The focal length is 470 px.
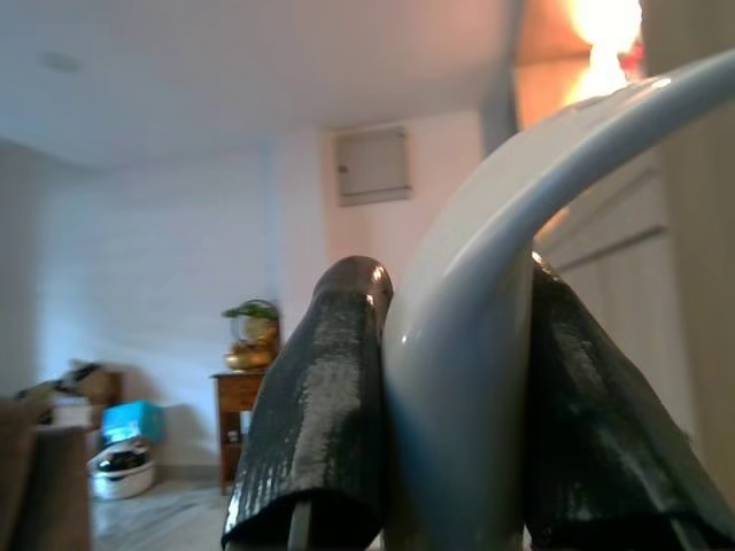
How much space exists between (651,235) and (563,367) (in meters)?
0.811

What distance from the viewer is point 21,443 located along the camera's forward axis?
79.9 cm

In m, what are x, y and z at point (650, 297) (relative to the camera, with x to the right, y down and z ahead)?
(0.464, 0.049, 0.757)

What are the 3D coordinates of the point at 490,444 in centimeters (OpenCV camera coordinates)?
(1.6, 2.3, 6.0)

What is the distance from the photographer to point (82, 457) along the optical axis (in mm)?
883

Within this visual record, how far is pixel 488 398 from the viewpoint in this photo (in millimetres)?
58

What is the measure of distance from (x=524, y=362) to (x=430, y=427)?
0.049 ft

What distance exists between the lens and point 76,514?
0.854 metres

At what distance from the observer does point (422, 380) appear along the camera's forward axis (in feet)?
0.191

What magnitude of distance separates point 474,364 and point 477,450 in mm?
12

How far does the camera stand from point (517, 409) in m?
0.060

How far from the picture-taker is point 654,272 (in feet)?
2.430

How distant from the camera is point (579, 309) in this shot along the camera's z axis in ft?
0.221

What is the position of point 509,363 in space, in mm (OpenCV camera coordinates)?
(18, 12, 59)

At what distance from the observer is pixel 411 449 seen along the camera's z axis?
0.061m

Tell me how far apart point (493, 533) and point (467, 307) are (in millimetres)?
34
